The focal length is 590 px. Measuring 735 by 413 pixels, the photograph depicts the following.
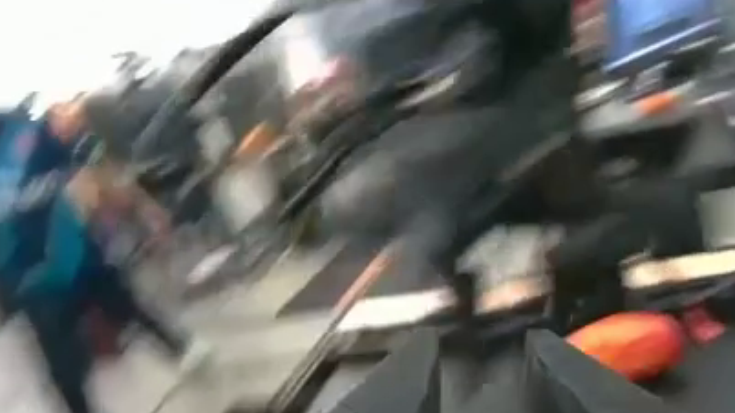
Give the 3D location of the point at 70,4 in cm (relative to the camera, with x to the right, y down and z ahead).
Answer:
(-193.6, -131.8, 419.9)

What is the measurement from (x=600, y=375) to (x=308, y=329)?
3.07 meters

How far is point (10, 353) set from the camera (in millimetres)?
3606

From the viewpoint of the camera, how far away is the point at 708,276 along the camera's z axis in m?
0.64

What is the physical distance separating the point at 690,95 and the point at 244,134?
12.808 ft

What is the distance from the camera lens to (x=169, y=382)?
116.58 inches

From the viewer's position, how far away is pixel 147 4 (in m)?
4.24

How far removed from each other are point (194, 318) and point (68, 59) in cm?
196.7

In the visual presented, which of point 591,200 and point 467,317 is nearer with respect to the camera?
point 591,200

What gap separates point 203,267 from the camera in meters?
4.37

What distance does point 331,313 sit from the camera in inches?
125.17

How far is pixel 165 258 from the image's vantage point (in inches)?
172.35

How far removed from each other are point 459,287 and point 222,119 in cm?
445.9

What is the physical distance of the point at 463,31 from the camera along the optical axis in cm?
23.2

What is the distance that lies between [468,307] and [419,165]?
9.5cm

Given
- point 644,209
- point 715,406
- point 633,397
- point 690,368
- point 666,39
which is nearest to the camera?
point 633,397

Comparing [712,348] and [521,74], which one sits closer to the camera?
[521,74]

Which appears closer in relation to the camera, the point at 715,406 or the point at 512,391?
the point at 715,406

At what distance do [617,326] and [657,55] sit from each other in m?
0.66

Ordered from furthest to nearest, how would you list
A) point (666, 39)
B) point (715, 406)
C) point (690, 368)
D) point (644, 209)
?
point (666, 39) > point (690, 368) > point (715, 406) > point (644, 209)

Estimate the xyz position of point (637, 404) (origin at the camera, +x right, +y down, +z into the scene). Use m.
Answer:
(0.034, 0.025, 0.070)

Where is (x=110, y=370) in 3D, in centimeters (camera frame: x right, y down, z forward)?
(-141.3, 91.2, 336.7)

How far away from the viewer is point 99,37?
423.0 centimetres
